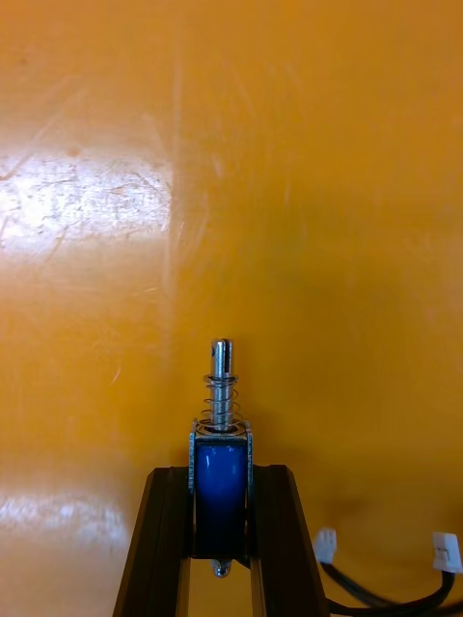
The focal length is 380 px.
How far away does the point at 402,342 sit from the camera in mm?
110

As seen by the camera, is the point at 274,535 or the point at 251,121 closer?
the point at 274,535

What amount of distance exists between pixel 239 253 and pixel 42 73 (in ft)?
0.231

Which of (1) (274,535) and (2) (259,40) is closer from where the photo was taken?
(1) (274,535)

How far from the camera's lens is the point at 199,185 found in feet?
0.340

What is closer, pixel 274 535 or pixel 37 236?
pixel 274 535

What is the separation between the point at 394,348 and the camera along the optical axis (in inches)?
4.34

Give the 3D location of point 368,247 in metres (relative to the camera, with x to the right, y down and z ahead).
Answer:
(0.041, -0.015, 0.107)

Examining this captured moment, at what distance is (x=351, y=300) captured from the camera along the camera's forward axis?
108mm

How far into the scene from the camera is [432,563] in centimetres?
11.8

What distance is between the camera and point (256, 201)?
10.4cm

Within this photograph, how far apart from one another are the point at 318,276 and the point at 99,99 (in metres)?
0.076

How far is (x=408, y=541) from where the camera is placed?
117mm

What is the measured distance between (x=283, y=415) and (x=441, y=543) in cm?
6.6

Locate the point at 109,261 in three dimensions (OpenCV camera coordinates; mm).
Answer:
(-31, -10, 105)

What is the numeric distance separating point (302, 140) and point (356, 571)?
13.2 cm

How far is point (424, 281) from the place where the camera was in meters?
0.108

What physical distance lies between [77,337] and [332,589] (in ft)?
0.363

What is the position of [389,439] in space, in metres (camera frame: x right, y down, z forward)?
(0.050, 0.042, 0.113)

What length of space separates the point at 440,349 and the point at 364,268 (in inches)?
1.32

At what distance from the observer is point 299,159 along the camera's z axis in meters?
0.104
